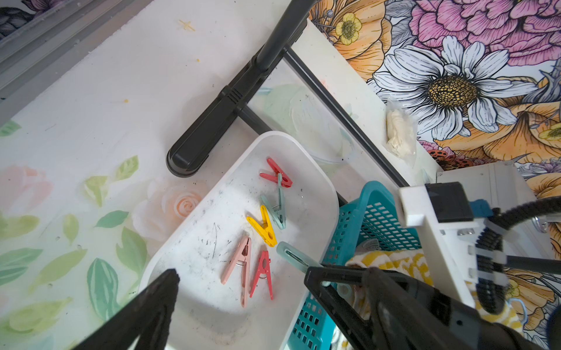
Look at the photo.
estimated depth of the white tray at (188, 251) ... 9.3 inches.
pixel (278, 213) z-depth ... 11.8 inches.
Euclidean the white tray at (188, 251)–pixel (145, 120) ... 6.3 inches.
nearer to lens (pixel (483, 17) / pixel (268, 256)) ... Pixel (268, 256).
closer one (pixel (445, 141), pixel (306, 313)) ... Pixel (306, 313).
camera depth of pixel (145, 120) ... 9.6 inches.
range to pixel (280, 274) ... 11.2 inches.
